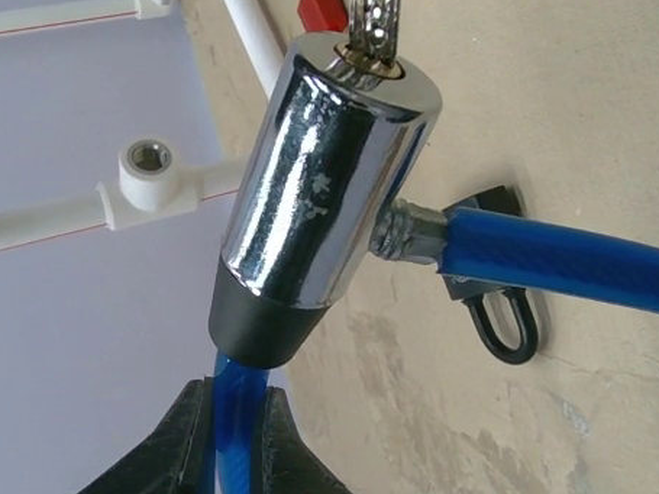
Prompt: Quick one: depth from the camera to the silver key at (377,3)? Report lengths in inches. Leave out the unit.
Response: 3.8

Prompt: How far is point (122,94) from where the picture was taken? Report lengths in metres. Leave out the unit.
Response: 0.738

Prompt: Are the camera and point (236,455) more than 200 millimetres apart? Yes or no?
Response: No.

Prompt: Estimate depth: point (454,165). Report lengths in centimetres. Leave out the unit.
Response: 35.6

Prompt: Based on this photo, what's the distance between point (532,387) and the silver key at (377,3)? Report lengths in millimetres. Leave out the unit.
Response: 283

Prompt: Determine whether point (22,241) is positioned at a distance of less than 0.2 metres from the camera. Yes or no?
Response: No.

